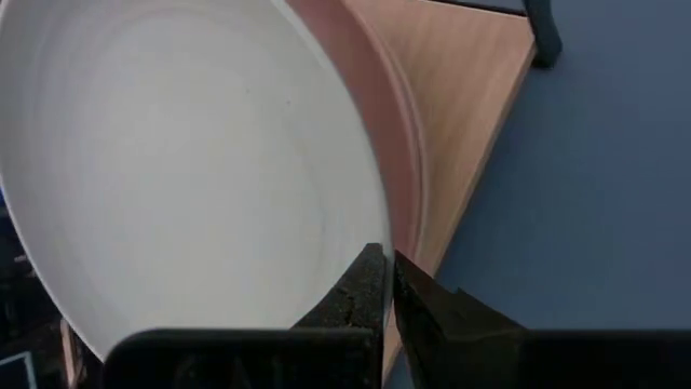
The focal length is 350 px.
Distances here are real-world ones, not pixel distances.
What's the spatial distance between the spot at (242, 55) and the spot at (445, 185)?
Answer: 9.9 cm
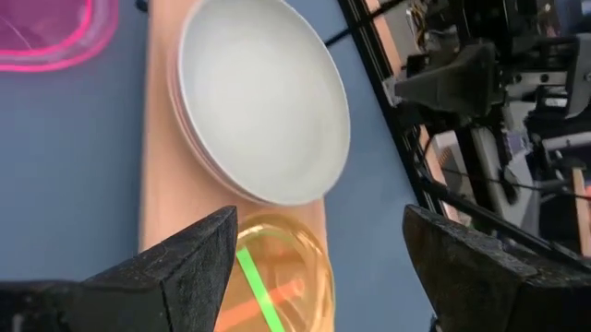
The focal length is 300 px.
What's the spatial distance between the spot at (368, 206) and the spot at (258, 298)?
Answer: 28.2 cm
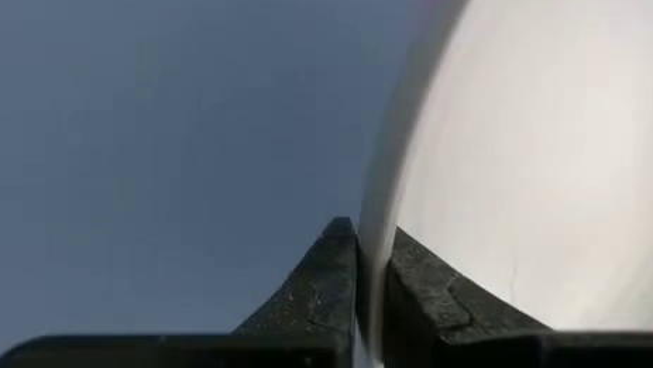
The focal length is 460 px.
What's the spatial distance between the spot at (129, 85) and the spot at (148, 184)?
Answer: 3.6 cm
